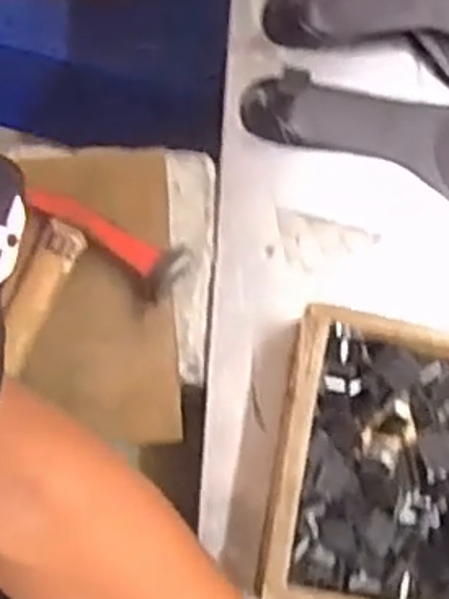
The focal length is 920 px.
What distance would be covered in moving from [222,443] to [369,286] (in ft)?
0.466

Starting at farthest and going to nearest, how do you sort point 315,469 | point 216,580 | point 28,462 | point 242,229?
point 242,229
point 315,469
point 216,580
point 28,462

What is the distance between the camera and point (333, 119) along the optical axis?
63.7 centimetres

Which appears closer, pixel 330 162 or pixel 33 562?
pixel 33 562

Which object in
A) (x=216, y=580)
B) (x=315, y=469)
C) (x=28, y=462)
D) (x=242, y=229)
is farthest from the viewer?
(x=242, y=229)

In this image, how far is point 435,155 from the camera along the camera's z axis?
64.2 cm

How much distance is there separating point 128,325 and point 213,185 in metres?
0.110

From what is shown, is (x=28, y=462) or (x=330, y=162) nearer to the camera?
(x=28, y=462)

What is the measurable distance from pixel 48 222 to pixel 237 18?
0.216 m

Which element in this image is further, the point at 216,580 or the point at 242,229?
the point at 242,229

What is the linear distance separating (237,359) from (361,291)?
0.094 meters

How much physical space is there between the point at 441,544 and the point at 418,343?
0.117 metres

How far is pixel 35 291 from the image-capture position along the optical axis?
566mm

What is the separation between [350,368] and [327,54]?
0.741 ft

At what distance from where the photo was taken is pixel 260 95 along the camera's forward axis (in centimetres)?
64.6

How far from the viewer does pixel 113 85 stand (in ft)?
4.018

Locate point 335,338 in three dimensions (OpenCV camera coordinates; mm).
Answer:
(67, 24, 562)

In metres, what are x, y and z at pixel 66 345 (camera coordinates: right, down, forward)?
(-0.099, 0.029, 0.573)

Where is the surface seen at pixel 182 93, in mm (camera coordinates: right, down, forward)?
(-57, -273, 1223)

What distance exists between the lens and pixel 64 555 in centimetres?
36.7

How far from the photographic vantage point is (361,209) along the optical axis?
2.061 feet

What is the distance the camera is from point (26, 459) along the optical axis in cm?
34.6

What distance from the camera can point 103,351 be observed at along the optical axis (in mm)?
573
